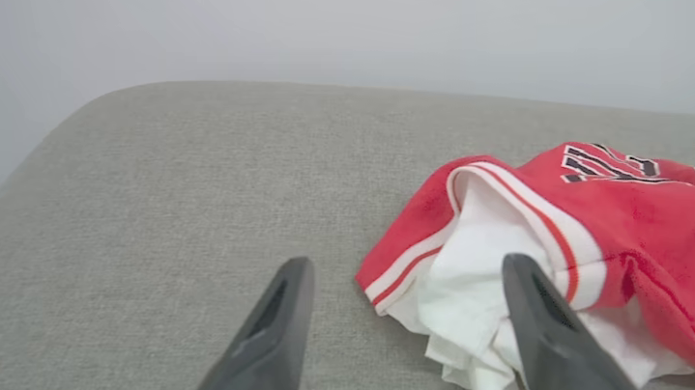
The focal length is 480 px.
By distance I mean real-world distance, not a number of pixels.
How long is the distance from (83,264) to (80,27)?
16.89 inches

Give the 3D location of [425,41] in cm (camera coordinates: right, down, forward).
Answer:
(9.5, -18.5, 56.8)

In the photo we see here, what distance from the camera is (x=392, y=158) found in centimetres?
34.9

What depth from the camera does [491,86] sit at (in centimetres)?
59.7

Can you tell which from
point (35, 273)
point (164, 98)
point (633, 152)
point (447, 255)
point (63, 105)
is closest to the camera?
point (447, 255)

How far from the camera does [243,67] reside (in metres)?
0.615

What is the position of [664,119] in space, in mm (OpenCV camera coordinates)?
(295, -71, 408)

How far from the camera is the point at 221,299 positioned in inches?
10.18

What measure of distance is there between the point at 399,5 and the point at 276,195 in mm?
328

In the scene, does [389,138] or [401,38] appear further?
[401,38]

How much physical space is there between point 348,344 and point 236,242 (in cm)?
9.6

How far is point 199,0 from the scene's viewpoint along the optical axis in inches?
22.07

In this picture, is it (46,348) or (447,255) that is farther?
(46,348)

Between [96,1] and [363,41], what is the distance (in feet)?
1.004

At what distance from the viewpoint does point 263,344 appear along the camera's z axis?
8.4 centimetres

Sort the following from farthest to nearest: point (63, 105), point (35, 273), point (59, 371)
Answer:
point (63, 105) > point (35, 273) > point (59, 371)

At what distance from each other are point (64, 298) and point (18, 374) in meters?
0.043

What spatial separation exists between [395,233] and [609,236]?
0.109m

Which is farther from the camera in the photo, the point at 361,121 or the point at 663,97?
the point at 663,97

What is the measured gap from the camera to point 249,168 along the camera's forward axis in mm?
348

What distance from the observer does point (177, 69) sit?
0.630 meters

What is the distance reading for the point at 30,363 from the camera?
241 mm

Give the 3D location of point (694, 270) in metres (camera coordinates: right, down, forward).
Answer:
(0.148, 0.033, 0.184)
